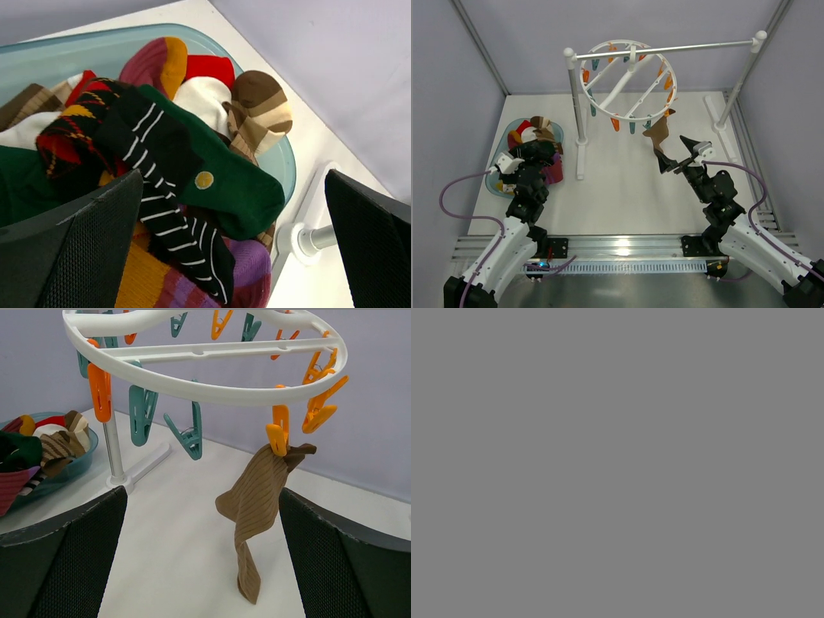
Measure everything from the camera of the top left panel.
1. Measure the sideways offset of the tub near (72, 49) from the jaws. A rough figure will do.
142 millimetres to the left
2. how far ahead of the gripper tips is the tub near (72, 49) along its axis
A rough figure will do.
149 millimetres
